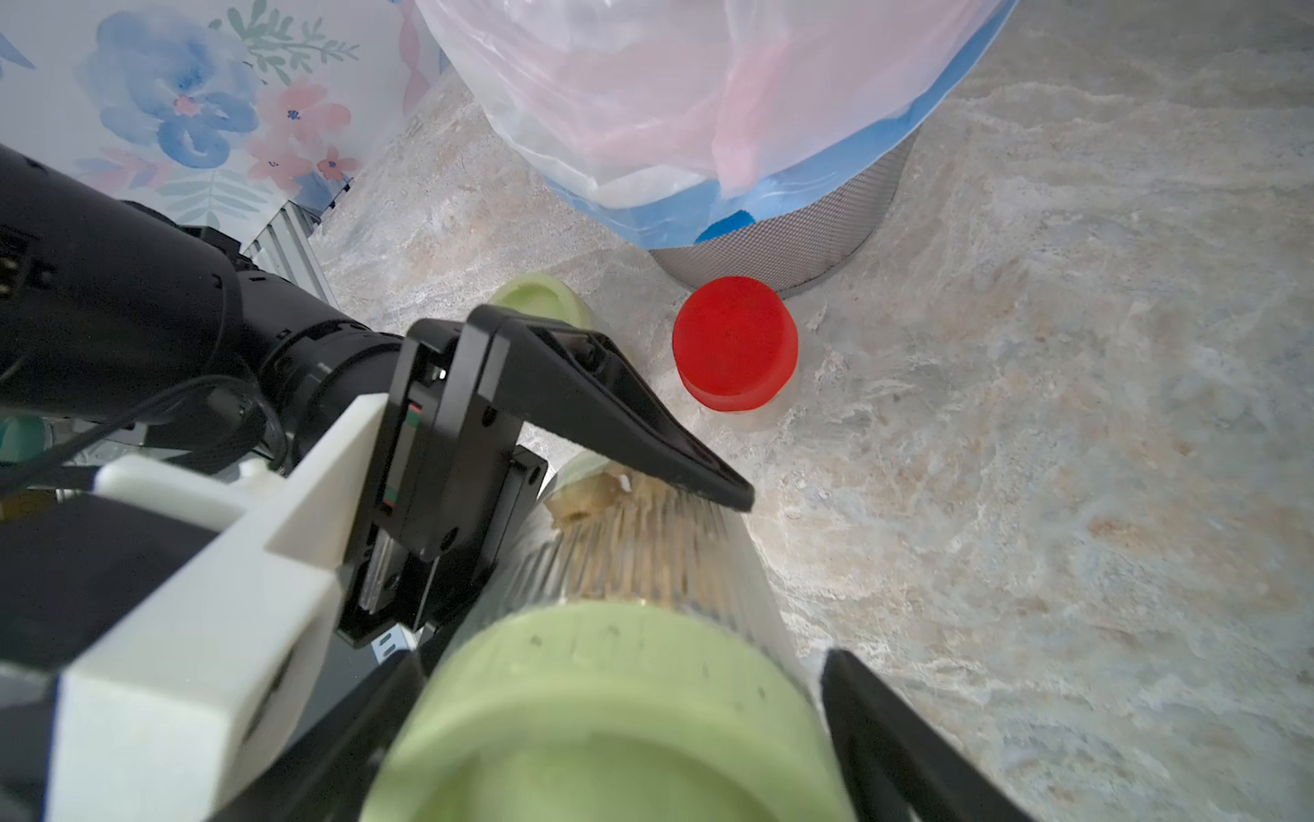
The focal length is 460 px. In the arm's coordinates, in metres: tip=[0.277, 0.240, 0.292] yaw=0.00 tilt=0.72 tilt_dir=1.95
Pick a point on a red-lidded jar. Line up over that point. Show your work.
Red-lidded jar: at (733, 340)
Spot straight below the gripper: (744, 554)
Gap right in the image ≈ 0.009 m (measured in the arm's xy plane; from this camera angle, the point appears left of the landing spot)
Gap up in the image ≈ 0.117 m
Image right, in the arm's axes = (cos(yaw), sin(yaw)) = (cos(0.00), sin(0.00)) = (1.000, 0.000)
Image up, in the arm's axes = (-sin(yaw), cos(yaw)) = (0.000, 1.000)
Move = gap right × image right + gap up × image up = 0.009 × (1.000, 0.000) + 0.117 × (0.000, 1.000) = (0.009, 0.117) m
Target = tip + move = (0.277, 0.240) + (0.009, 0.117) = (0.286, 0.357) m
Length of the move = √(0.009² + 0.117²) = 0.117 m
Lined up already (within 0.02 m)? 0.117 ≥ 0.02, so no
